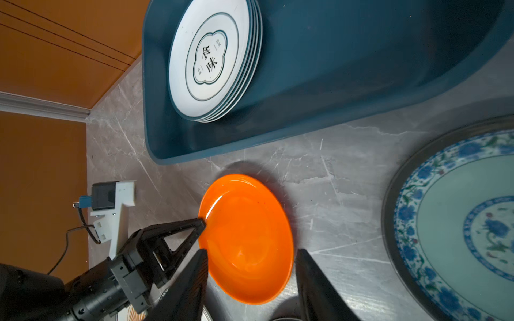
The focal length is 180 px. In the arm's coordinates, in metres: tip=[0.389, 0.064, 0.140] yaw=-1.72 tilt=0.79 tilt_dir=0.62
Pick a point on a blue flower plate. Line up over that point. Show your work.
Blue flower plate: pixel (448, 206)
Spot straight below the gripper: (315, 211)
Gap right in the image ≈ 0.102 m
Gap up in the image ≈ 0.015 m
Image right, in the arm's axes = (cos(yaw), sin(yaw)) = (cos(-1.72), sin(-1.72)) = (-0.149, -0.989)
Image up, in the arm's axes = (-sin(yaw), cos(yaw)) = (0.989, -0.149)
Move = gap right × image right + gap up × image up = 0.102 × (-0.149, -0.989) + 0.015 × (0.989, -0.149) = (0.000, -0.103) m
Target = tip + move = (0.389, 0.064) + (0.000, -0.103) = (0.389, -0.039) m
Length of the move = √(0.000² + (-0.103)²) = 0.103 m
Lined up before moving (within 0.02 m)? 0.103 ≥ 0.02, so no
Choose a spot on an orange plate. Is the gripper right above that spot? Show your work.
Orange plate: pixel (245, 239)
Spot straight below the gripper: (315, 211)
Gap right in the image ≈ -0.092 m
Gap up in the image ≈ -0.044 m
Image right, in the arm's axes = (cos(yaw), sin(yaw)) = (cos(-1.72), sin(-1.72)) = (-0.149, -0.989)
Image up, in the arm's axes = (-sin(yaw), cos(yaw)) = (0.989, -0.149)
Move = gap right × image right + gap up × image up = -0.092 × (-0.149, -0.989) + (-0.044) × (0.989, -0.149) = (-0.030, 0.098) m
Target = tip + move = (0.389, 0.064) + (-0.030, 0.098) = (0.359, 0.162) m
Length of the move = √((-0.030)² + 0.098²) = 0.102 m
Lined up (within 0.02 m)? 0.102 ≥ 0.02, so no
